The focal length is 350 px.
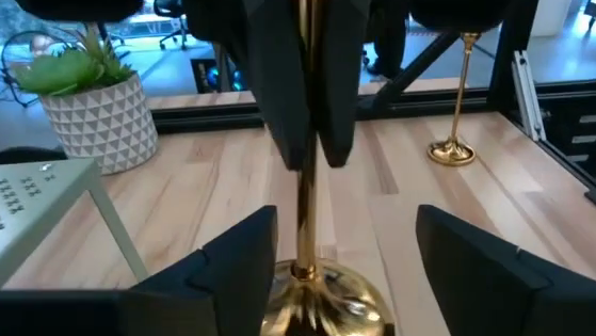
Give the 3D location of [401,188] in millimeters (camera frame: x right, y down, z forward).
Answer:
(135, 26, 443)

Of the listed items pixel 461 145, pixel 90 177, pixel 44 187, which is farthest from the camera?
pixel 461 145

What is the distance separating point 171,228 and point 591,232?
0.469 m

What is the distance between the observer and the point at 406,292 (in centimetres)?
31.3

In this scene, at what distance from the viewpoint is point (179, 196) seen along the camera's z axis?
0.474 m

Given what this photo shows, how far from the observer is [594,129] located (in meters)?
0.607

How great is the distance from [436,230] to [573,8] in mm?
4858

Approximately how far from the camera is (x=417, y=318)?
0.291 m

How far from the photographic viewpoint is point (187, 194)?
477mm

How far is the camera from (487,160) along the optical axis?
47.9 centimetres

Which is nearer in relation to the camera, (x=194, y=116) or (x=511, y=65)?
(x=511, y=65)

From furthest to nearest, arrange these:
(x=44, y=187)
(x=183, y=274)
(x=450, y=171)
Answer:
(x=450, y=171)
(x=44, y=187)
(x=183, y=274)

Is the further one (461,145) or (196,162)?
(196,162)

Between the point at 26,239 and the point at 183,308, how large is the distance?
0.647 ft

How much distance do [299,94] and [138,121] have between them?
523 mm

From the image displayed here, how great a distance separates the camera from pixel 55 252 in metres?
0.407

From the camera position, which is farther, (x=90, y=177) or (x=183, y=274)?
(x=90, y=177)

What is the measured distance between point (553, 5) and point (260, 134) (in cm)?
424.0

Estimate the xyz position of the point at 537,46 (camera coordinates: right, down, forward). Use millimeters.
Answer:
(2481, -1258, 3385)

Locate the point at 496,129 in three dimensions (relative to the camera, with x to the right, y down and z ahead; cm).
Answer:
(32.9, -6.4, 55.1)

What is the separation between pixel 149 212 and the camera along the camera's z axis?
0.451m

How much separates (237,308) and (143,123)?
1.752 ft

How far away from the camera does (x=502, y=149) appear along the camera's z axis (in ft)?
1.630
